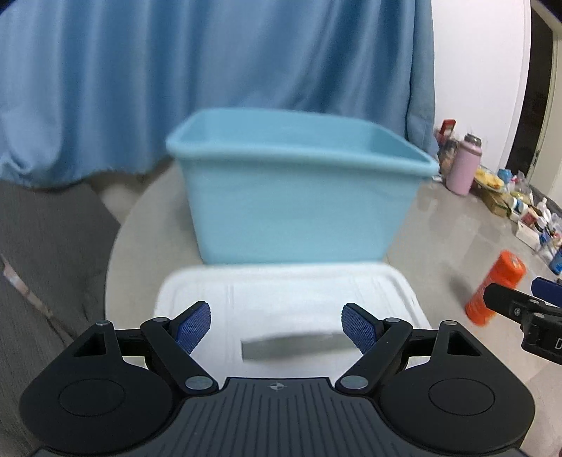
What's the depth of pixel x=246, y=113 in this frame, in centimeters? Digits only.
39.4
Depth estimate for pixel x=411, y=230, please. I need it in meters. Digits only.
0.477
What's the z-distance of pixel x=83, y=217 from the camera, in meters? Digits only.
0.651
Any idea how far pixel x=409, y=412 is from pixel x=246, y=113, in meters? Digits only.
0.438
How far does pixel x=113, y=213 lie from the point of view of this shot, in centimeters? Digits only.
87.4
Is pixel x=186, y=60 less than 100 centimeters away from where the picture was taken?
yep
